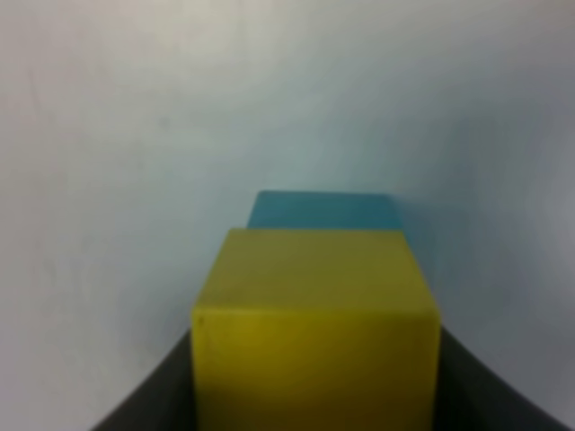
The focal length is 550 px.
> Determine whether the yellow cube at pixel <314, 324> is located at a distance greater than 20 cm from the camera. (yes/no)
No
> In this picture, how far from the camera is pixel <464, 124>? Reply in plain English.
About 16.2 cm.
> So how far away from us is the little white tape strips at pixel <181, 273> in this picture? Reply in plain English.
I don't see any little white tape strips in this image.
